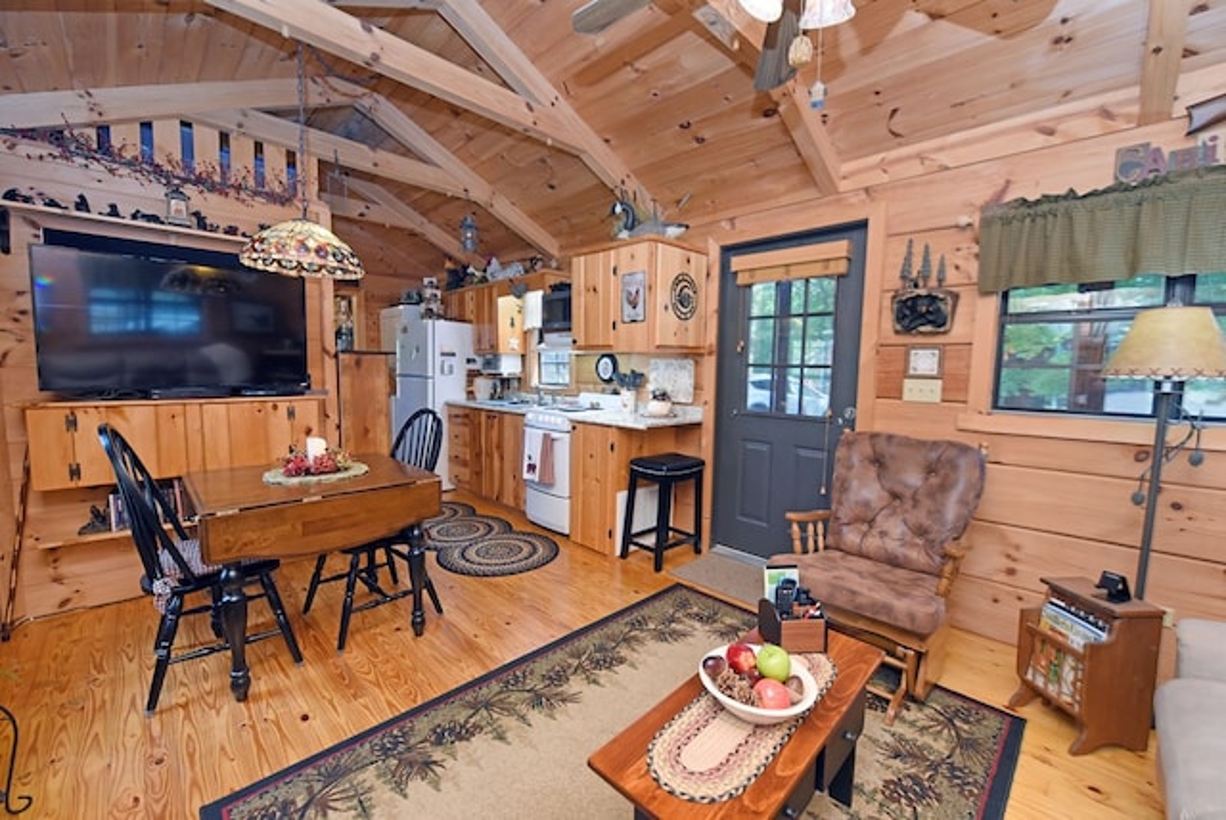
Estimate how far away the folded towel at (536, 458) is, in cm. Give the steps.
Edges: (536, 428), (534, 482)
Physical span ≈ 40.3 cm
Apparent span = sqrt((536 - 534)^2 + (482 - 428)^2) = 54 px
Focal length ≈ 520 px
Depth = focal length * physical span / apparent span = 520 * 40.3 / 54 = 388.1 cm
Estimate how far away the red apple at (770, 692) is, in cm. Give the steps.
Edges: (753, 694), (791, 694)
Physical span ≈ 9.2 cm
Apparent span = 791 - 753 = 38 px
Depth = focal length * physical span / apparent span = 520 * 9.2 / 38 = 125.9 cm
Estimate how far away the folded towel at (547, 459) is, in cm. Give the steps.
Edges: (546, 432), (545, 485)
Physical span ≈ 39.1 cm
Apparent span = sqrt((546 - 545)^2 + (485 - 432)^2) = 53 px
Depth = focal length * physical span / apparent span = 520 * 39.1 / 53 = 383.6 cm
